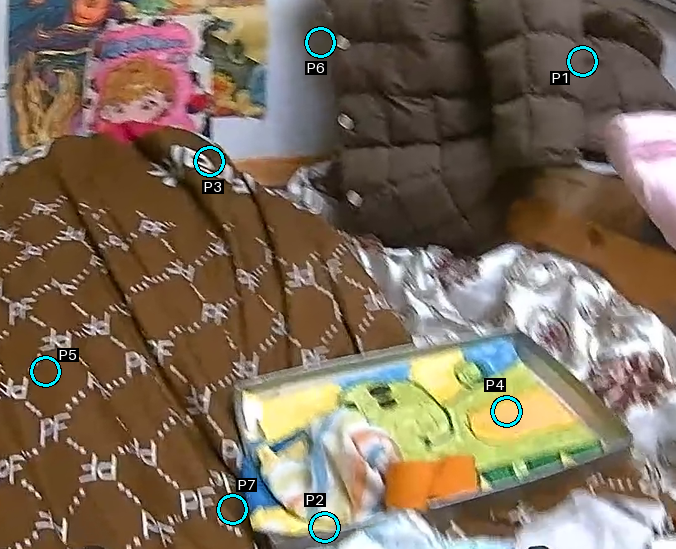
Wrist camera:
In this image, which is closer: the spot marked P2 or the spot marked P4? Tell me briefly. The spot marked P2.
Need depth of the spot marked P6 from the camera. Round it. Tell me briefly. Close to 131 cm.
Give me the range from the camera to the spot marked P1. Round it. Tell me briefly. 84 cm from the camera.
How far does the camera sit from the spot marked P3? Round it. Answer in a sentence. It's roughly 90 cm from the lens.
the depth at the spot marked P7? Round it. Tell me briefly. About 53 cm from the camera.
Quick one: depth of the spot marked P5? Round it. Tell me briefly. Approximately 57 cm.
